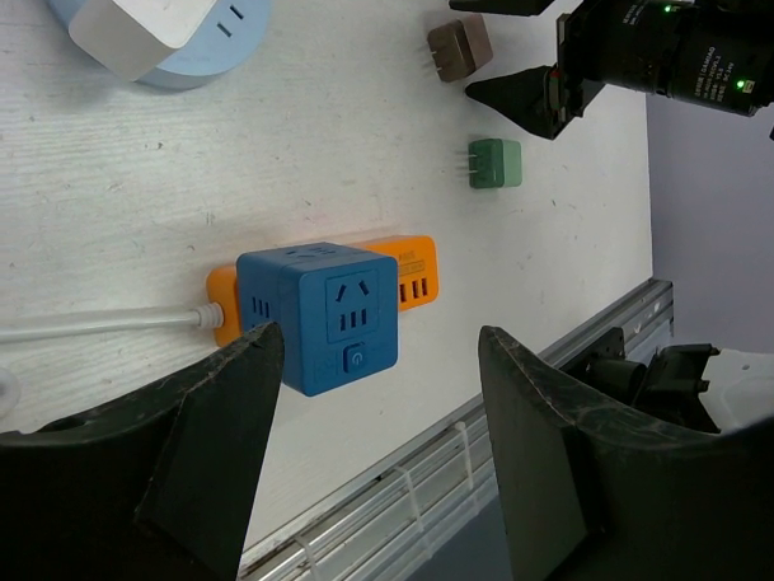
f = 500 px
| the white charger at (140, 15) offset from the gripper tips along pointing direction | 9.9 centimeters. |
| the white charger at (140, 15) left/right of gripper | Left. |
